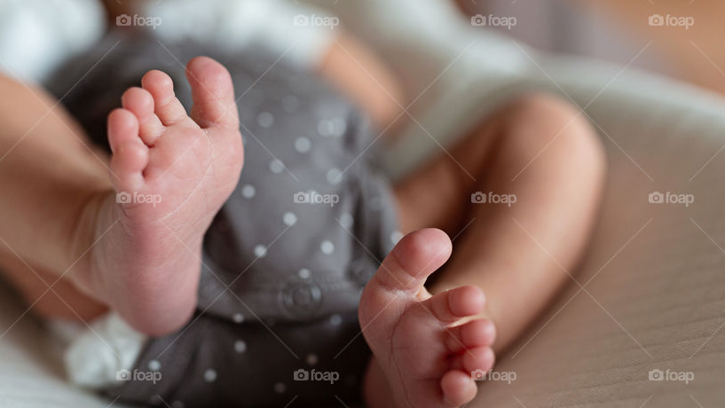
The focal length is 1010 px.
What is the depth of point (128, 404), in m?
0.328
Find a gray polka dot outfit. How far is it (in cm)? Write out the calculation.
Location: (260, 235)
Opposite edges: (217, 49), (297, 405)
Size in pixels = √((297 − 217)² + (405 − 49)²) = 365 px
Actual size ≈ 11.7 cm
Distance from the camera = focal length × actual size ÷ size in pixels = 1010 × 11.7 ÷ 365 = 32.4 cm
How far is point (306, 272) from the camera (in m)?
0.320
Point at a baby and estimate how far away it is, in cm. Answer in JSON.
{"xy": [263, 220], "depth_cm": 32.9}
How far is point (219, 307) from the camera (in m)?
0.314
